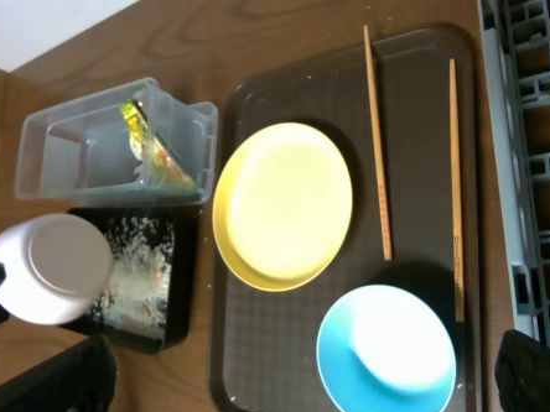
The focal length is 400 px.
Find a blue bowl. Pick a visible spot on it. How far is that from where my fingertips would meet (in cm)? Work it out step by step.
Where the fingertips would meet: pixel (296, 368), depth ≈ 9.5 cm
Blue bowl: pixel (390, 406), depth ≈ 35.0 cm
Ahead = object depth − fingertip depth = 35.0 − 9.5 = 25.5 cm
Right of the fingertips ≈ 8.2 cm
Down from the fingertips ≈ 12.8 cm
Total distance = √(ahead² + right² + down²) = √(25.5² + 8.2² + 12.8²) = 29.7 cm
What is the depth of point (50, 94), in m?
0.808
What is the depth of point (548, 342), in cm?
29.6
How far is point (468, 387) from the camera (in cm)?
33.3
